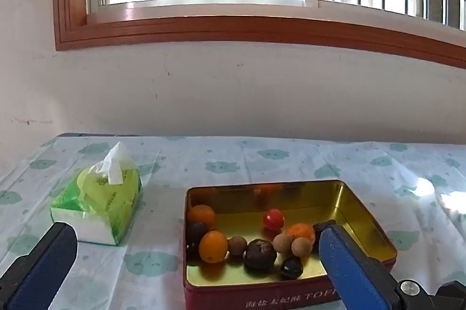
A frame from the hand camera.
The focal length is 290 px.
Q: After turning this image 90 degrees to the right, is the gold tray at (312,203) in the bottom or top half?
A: bottom
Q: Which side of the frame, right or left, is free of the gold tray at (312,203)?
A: left
